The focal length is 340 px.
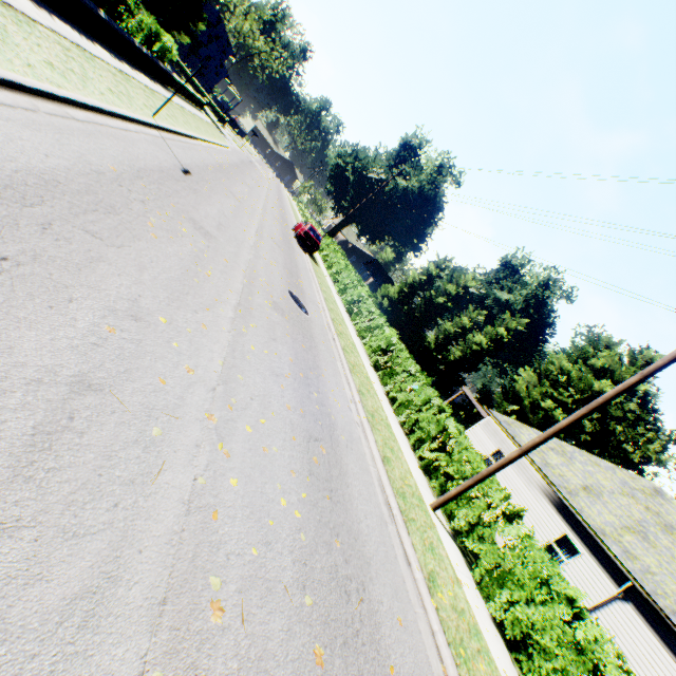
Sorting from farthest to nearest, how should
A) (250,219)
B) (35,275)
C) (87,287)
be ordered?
(250,219)
(87,287)
(35,275)

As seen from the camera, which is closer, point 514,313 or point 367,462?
point 367,462

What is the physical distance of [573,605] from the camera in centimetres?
657

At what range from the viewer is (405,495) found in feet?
24.6

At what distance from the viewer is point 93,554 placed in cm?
205

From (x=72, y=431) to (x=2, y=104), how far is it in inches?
191

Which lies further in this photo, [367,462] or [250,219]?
[250,219]

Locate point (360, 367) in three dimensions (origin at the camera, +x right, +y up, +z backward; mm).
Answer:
(887, -1134, -13195)

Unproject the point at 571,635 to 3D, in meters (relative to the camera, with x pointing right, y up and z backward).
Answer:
(4.67, -5.94, -6.75)

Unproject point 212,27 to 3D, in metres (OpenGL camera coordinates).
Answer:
(-21.61, 53.51, -58.34)

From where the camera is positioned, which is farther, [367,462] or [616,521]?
[616,521]

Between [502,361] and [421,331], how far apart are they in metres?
26.0

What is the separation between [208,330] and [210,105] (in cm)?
4513

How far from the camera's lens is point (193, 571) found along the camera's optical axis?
8.20 ft

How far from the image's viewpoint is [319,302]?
1573 centimetres

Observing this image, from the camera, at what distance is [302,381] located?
7.02 metres

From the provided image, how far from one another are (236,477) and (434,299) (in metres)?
43.2

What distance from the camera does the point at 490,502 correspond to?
9180mm

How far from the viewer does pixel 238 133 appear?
5491 cm

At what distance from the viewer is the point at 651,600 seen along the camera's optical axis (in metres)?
11.9

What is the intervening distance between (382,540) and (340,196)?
181 ft

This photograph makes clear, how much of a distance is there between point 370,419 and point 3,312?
7.85 meters

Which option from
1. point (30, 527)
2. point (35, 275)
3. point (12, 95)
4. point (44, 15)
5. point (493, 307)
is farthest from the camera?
point (493, 307)
